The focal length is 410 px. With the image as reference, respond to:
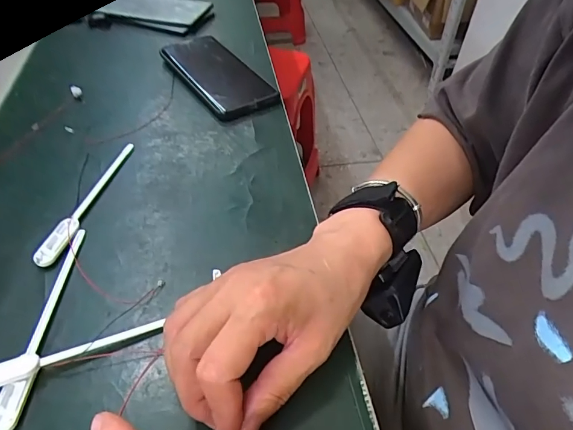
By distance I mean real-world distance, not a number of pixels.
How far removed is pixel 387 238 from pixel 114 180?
23.7cm

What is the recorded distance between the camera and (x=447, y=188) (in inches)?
13.85

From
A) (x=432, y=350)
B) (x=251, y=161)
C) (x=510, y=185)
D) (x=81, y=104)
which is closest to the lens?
(x=510, y=185)

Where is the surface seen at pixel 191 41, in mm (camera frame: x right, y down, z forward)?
(-121, -220, 525)

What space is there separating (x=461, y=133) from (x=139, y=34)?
1.506ft

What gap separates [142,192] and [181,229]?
56 millimetres

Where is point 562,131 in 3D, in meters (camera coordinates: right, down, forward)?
(0.153, -0.046, 0.230)

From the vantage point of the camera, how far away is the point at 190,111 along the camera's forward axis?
43.8cm

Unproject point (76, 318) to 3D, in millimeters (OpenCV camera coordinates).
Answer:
(-138, 68, 271)

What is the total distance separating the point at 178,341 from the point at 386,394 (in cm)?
27.2

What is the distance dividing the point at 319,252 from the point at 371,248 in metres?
0.04

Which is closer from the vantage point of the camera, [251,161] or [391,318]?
[391,318]

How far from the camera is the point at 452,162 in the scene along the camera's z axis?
346mm

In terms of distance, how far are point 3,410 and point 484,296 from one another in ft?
0.97

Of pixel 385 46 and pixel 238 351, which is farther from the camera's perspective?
pixel 385 46

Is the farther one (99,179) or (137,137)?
(137,137)

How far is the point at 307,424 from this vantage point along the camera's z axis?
0.764 ft

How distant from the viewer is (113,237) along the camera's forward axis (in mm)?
319

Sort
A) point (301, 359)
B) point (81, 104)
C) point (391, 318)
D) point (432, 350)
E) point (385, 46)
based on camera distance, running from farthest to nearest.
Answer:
point (385, 46) > point (81, 104) > point (432, 350) > point (391, 318) > point (301, 359)

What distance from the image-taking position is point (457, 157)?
1.141 ft

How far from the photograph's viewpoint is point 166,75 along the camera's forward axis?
1.595ft

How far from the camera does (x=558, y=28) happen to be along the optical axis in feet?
0.79

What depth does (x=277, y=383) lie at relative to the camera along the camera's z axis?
0.22 metres
